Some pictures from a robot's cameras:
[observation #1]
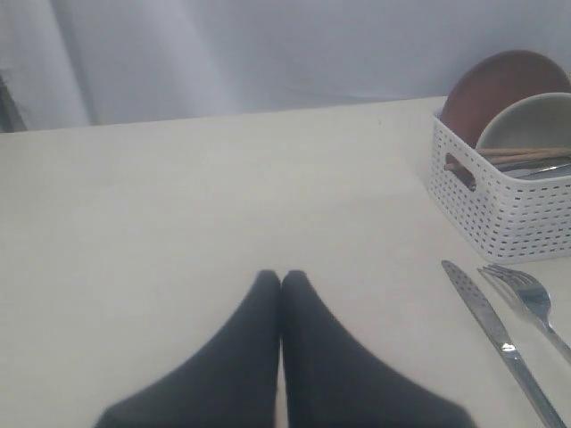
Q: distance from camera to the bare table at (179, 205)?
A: Estimated at 48.3 cm.
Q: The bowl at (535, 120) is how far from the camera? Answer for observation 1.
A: Maybe 41.1 cm.
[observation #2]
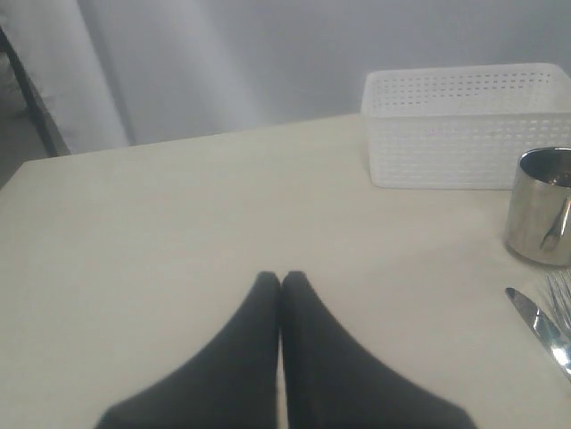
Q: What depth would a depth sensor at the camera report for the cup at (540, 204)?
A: Looks like 33.7 cm.
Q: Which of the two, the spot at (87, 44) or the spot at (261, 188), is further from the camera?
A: The spot at (87, 44) is further.
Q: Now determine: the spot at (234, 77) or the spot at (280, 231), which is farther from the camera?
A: That's the spot at (234, 77).
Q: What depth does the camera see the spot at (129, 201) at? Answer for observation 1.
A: Estimated at 49.6 cm.
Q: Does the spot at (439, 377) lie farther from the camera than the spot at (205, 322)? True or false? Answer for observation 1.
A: false
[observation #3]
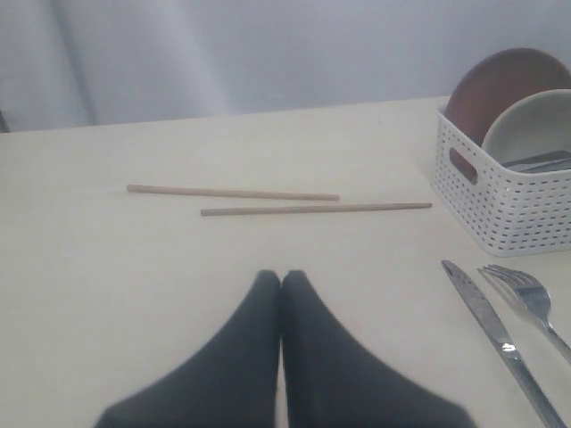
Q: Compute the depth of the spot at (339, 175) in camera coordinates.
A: Approximately 51.7 cm.
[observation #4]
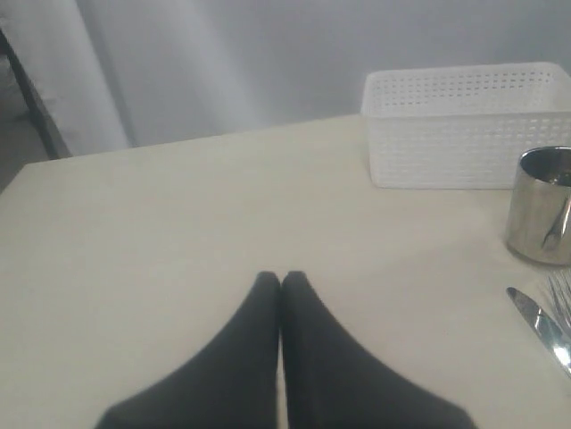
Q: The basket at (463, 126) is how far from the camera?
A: 42.7 cm or so.
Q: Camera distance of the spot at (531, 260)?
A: 37.7 cm, roughly.
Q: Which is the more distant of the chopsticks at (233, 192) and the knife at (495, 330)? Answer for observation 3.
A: The chopsticks is deeper.
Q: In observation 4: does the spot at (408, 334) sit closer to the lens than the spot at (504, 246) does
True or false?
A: true
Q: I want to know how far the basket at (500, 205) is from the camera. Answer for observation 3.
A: Approximately 36.2 cm.
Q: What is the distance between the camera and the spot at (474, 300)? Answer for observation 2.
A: Roughly 35.0 cm.
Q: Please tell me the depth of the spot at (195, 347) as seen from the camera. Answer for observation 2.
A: 34.1 cm.
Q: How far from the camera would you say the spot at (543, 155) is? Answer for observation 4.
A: Its depth is about 36.8 cm.
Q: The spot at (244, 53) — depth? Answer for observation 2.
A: Around 89.1 cm.
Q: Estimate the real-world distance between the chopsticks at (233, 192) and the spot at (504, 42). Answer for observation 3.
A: 50.8 cm or so.
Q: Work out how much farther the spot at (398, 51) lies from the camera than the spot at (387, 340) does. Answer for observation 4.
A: I'd say 57.3 cm.
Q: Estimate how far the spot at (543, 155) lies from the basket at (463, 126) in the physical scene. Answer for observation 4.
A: Roughly 8.0 cm.
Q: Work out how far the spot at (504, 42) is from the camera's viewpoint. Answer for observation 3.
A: That's 69.6 cm.
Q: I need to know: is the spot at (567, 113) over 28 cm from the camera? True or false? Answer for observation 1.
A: true
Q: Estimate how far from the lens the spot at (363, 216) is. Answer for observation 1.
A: It's 45.0 cm away.
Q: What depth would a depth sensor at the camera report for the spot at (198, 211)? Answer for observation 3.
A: Close to 47.2 cm.
